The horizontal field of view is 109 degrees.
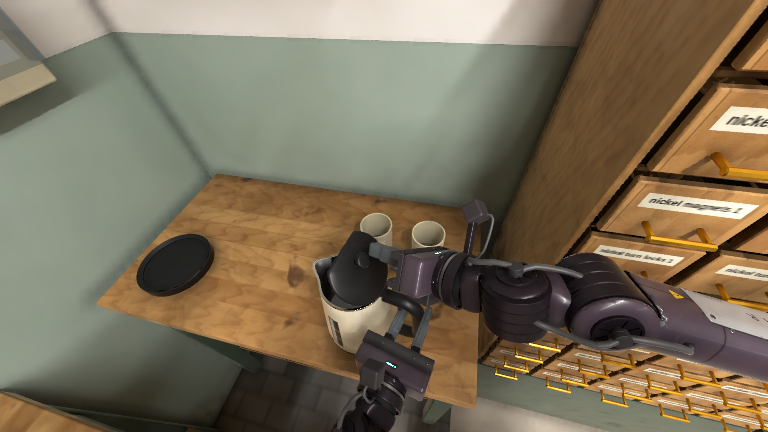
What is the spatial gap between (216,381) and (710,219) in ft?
5.25

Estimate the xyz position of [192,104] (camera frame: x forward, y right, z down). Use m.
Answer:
(0.792, -0.542, -0.315)

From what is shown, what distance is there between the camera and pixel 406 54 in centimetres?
55.9

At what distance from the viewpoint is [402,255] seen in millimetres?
337

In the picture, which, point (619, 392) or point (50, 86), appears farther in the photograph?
point (619, 392)

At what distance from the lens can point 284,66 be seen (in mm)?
640

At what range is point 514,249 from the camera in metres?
0.68

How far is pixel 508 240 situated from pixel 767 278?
0.42 metres

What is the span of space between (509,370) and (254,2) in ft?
3.86

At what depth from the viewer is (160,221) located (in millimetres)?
870

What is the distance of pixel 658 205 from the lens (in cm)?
31.6

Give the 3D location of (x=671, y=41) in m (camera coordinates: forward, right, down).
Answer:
(0.269, 0.276, -0.167)

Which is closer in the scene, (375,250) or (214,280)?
(375,250)

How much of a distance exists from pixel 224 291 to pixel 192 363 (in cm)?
63.6

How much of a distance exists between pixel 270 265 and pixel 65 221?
1.515 feet

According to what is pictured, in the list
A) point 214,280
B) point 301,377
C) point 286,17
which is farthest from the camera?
point 301,377

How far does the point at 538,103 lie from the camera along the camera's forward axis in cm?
56.9

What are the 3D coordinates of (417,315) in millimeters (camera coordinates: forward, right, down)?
(468, 56, 166)

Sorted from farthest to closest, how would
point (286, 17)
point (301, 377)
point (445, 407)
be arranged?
point (301, 377) → point (445, 407) → point (286, 17)

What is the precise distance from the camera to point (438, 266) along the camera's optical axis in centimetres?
33.4

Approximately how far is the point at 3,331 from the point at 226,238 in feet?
1.44

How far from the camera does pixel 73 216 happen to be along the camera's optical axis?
661 mm

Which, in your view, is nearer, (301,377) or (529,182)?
(529,182)
